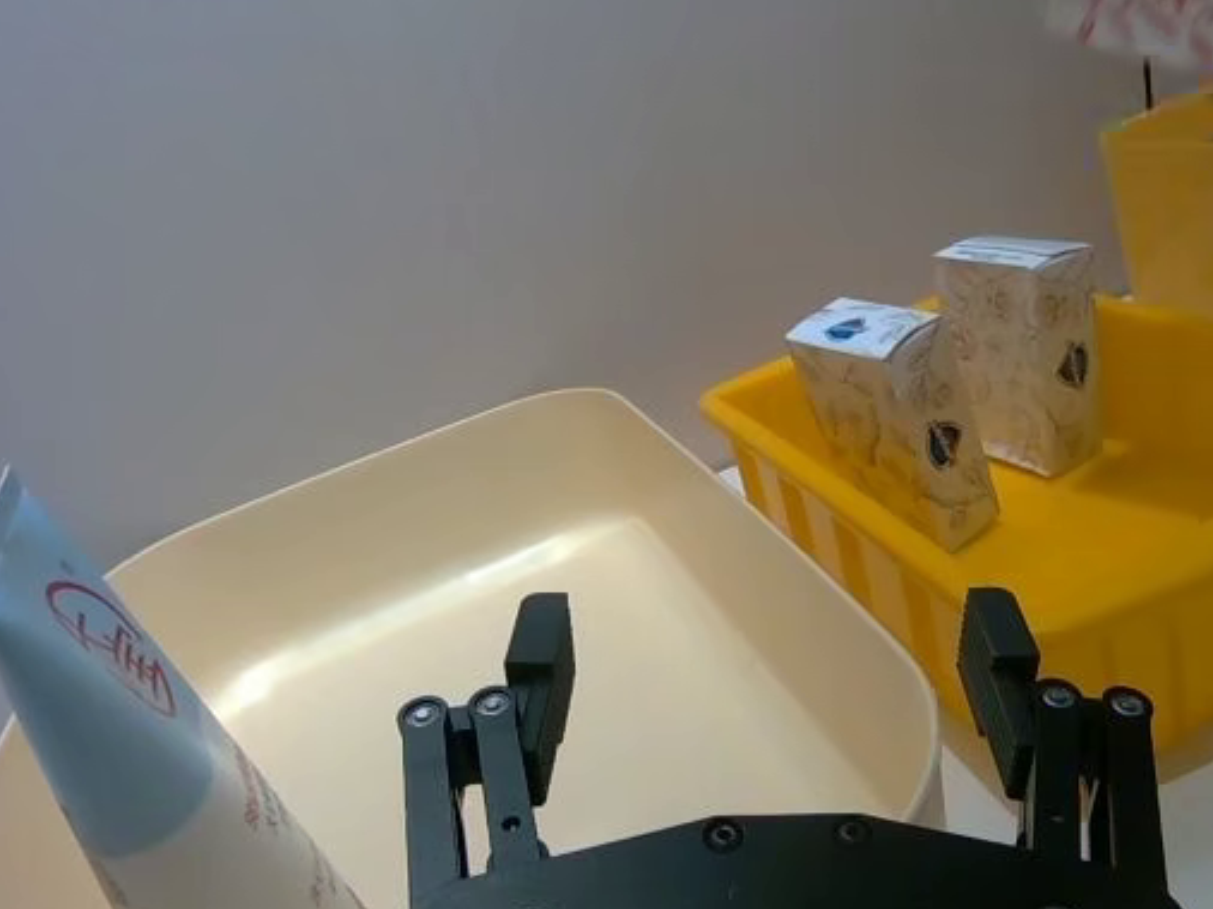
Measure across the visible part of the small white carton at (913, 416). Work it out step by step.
Actual span ≈ 6.1 cm
Opposite edges: (833, 448), (967, 396)
Span in the image = √((967 − 833)² + (448 − 396)²) = 144 px
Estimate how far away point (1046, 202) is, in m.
0.563
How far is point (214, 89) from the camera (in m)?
0.383
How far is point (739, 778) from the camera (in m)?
0.313
